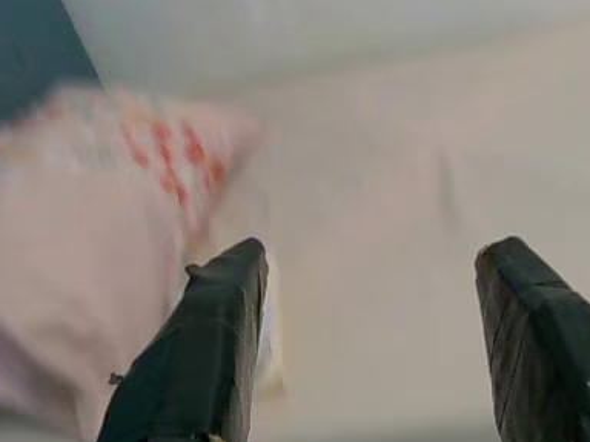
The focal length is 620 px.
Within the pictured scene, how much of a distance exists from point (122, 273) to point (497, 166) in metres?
0.495

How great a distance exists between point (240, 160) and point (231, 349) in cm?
97.1

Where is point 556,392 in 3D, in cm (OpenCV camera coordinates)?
(3.0, 2.0, 7.2)

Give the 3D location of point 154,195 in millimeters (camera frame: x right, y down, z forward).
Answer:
(-185, -33, 827)

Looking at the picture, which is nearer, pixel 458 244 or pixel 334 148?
pixel 458 244

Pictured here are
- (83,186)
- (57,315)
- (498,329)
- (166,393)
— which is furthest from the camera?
(83,186)

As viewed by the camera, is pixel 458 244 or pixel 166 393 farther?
pixel 458 244

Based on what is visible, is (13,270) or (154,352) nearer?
(154,352)

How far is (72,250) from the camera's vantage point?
705 millimetres

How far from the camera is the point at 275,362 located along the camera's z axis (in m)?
0.666

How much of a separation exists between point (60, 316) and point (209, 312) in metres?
0.622

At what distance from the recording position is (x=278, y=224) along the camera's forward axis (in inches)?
33.89

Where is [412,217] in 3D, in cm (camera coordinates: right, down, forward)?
(15.0, -0.5, 79.6)

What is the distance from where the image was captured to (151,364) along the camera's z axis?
7.4cm

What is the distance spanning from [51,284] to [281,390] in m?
0.265

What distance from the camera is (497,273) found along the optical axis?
93mm

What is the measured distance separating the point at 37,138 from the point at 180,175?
0.202m

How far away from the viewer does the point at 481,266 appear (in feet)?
0.357

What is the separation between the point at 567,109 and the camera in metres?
0.879

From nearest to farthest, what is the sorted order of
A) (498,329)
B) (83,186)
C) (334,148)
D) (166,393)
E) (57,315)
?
(166,393)
(498,329)
(57,315)
(83,186)
(334,148)

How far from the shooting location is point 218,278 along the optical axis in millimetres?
87

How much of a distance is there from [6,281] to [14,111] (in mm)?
470

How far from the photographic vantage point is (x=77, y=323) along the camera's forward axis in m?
0.657
